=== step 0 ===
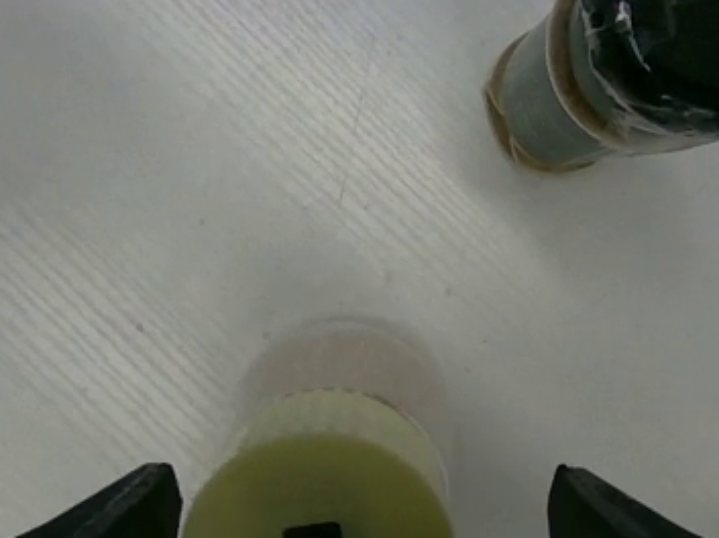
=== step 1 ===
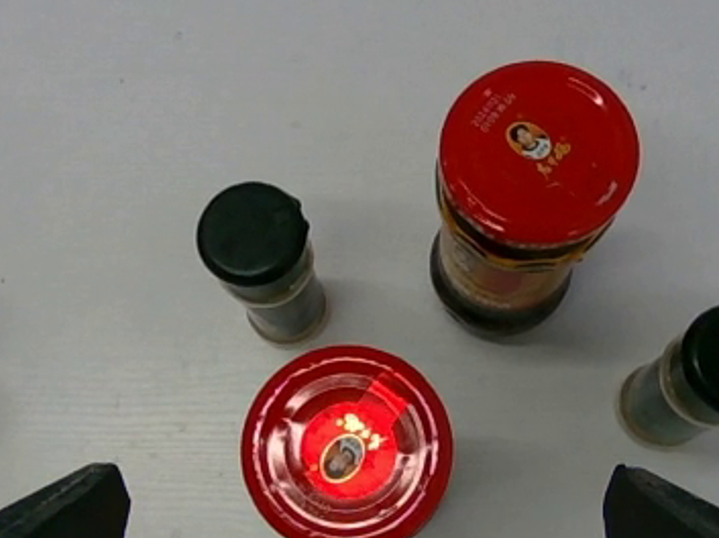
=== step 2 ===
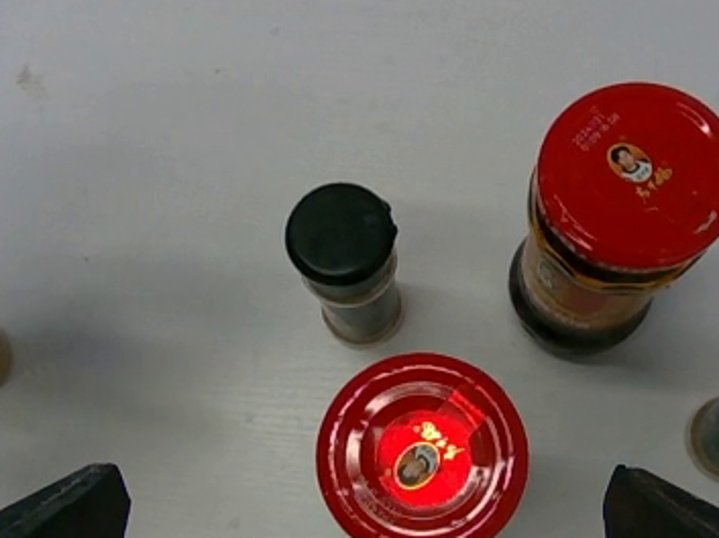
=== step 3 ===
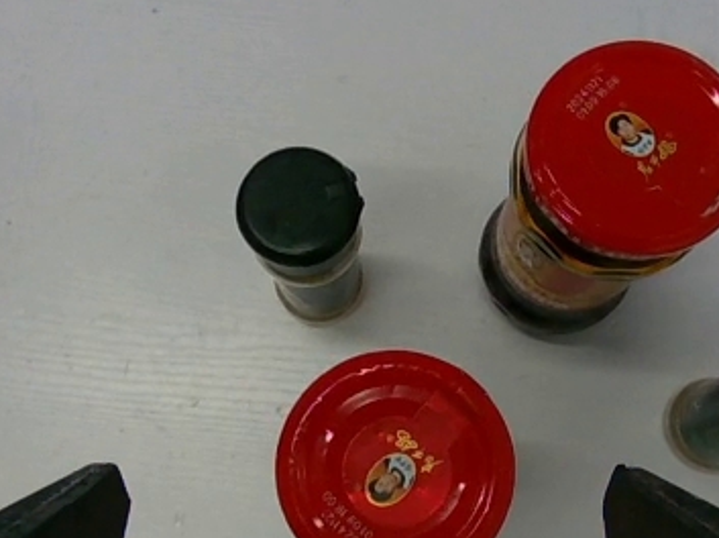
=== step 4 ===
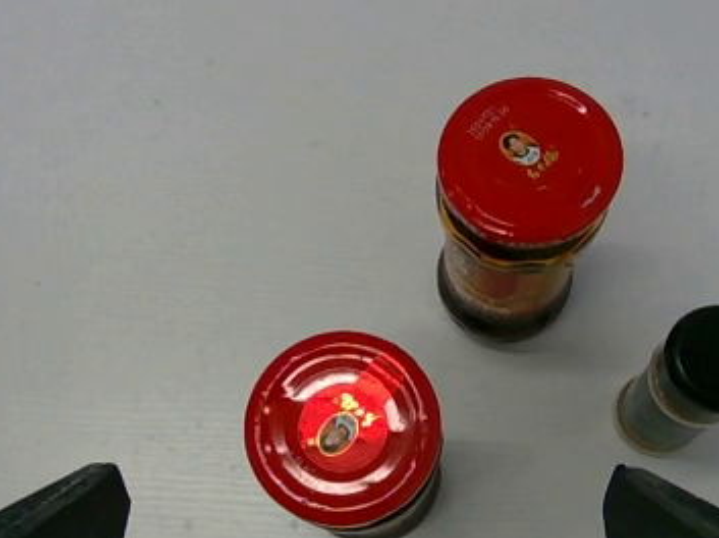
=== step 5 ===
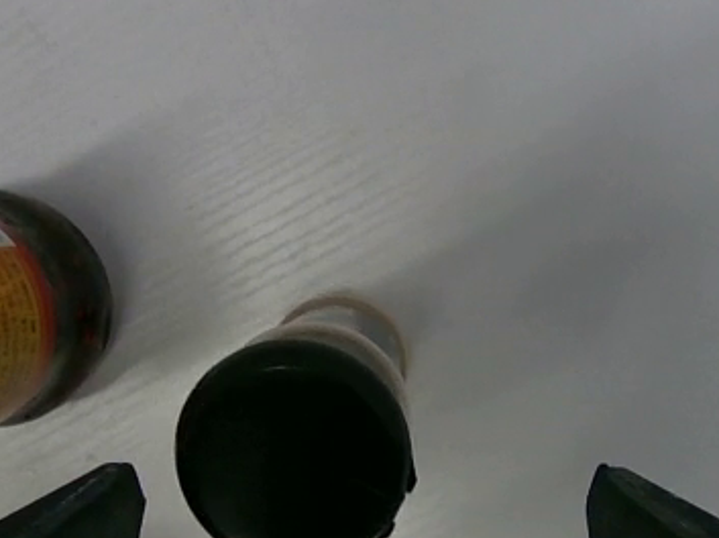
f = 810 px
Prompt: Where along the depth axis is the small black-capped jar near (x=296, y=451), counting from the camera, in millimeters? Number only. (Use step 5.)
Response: 134

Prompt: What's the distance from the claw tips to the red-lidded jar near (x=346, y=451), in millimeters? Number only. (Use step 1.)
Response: 96

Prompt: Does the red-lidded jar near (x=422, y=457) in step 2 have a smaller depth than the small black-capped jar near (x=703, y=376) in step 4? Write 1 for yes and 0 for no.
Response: 1

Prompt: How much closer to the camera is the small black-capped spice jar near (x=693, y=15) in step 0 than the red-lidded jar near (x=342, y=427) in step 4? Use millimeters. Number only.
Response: 142

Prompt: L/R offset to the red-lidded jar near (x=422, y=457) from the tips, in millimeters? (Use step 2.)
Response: 19 to the right

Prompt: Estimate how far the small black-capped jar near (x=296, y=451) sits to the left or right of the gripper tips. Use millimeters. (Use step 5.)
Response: 11 to the left

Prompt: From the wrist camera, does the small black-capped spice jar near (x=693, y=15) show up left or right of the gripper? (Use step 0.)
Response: right

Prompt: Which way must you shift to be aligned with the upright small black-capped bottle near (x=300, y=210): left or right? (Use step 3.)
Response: left

